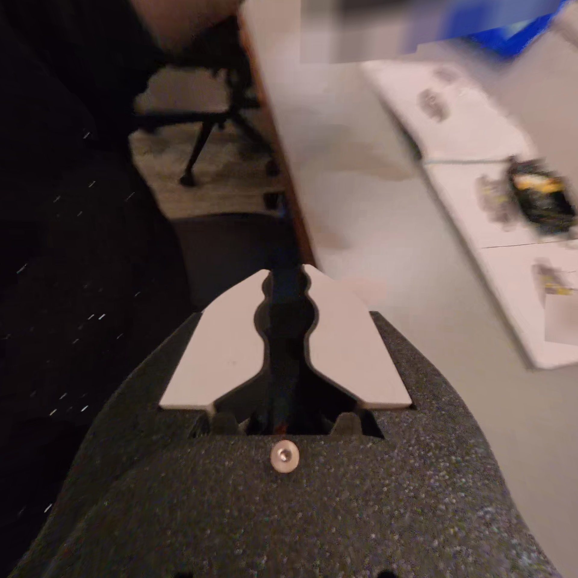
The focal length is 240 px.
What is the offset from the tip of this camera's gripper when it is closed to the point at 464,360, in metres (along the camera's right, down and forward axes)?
(0.117, 0.057, 0.016)

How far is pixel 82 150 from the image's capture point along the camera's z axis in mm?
170

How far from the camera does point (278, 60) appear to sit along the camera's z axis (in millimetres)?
279

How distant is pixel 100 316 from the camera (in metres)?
0.151

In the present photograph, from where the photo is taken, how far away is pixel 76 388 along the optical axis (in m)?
0.137

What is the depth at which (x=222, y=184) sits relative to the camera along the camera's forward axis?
1.110 m

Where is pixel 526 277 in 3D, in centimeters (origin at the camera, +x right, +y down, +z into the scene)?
(18.8, -0.9, 19.2)

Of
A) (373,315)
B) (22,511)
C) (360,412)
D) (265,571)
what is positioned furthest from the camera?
(22,511)

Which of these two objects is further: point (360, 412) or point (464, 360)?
point (464, 360)

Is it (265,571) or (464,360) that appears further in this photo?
(464,360)

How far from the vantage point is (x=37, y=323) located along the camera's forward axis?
0.427 ft

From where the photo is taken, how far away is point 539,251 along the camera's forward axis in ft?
0.672

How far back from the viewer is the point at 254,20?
31.1cm

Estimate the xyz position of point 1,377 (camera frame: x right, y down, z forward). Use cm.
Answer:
(-13.9, 4.3, 11.8)

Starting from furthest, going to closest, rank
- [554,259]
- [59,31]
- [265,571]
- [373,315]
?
[554,259] > [59,31] > [373,315] > [265,571]

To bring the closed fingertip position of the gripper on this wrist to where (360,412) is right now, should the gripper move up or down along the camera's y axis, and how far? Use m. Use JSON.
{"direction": "down", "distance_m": 0.041}

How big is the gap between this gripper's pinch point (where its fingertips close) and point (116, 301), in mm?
115

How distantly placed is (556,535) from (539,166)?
11.57 inches

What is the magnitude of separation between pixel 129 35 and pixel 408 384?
0.303 meters

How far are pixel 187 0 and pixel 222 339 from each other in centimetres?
26.6

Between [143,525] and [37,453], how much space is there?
0.140 metres

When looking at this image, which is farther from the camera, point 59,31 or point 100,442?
point 59,31

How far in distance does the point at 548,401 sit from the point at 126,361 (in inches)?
10.73

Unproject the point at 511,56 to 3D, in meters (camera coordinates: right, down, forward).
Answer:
(0.338, -0.353, 0.367)

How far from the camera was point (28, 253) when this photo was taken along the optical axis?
133 mm

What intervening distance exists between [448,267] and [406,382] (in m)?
0.157

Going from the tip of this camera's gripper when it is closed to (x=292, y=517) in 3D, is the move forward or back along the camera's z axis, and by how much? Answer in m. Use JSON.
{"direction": "back", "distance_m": 0.102}
